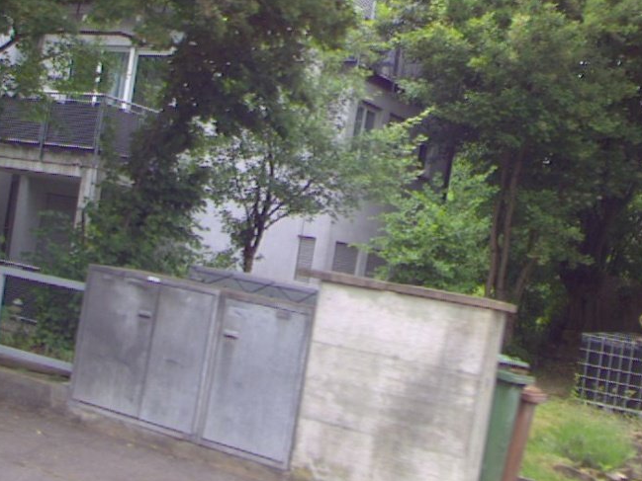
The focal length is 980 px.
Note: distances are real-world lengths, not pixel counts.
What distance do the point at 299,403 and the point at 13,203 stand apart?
14.1m

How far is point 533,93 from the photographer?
1894cm

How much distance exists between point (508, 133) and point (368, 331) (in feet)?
38.8

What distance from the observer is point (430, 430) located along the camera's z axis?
20.2 feet

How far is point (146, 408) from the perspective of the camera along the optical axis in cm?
718

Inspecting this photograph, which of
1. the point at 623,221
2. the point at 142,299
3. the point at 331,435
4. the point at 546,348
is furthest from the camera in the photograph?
the point at 623,221

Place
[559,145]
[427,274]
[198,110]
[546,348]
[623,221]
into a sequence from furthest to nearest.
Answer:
1. [623,221]
2. [546,348]
3. [559,145]
4. [427,274]
5. [198,110]

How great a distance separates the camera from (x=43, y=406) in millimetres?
7665

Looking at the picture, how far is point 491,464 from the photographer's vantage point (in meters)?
6.94

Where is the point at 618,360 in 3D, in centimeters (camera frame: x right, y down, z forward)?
(467, 182, 1565)

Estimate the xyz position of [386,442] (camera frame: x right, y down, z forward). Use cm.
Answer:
(41, 126, 628)

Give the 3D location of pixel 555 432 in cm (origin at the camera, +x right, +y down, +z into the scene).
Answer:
(294, 234, 1248)

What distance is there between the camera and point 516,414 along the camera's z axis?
23.4ft

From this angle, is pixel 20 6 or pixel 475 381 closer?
pixel 475 381

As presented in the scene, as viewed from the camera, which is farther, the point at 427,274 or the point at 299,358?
the point at 427,274

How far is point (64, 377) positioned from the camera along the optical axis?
8.20 meters

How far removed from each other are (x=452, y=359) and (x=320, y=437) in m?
1.06

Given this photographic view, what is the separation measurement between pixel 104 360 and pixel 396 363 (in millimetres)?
2421

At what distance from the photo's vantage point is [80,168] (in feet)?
51.6

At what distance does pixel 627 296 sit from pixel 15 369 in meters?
18.7

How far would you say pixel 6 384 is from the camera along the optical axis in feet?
25.8

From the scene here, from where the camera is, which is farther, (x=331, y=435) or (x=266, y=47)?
(x=266, y=47)

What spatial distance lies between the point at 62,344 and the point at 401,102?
11284 millimetres
